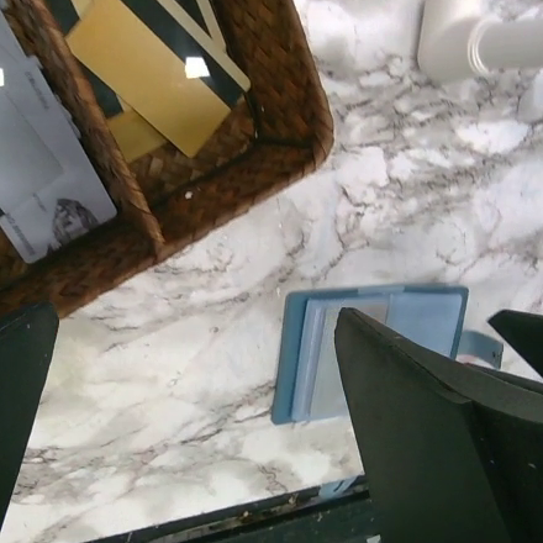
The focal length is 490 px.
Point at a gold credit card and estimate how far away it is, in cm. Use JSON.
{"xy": [137, 40], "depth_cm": 23.8}
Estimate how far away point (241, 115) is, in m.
0.280
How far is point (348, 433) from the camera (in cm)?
39.5
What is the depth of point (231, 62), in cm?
25.7
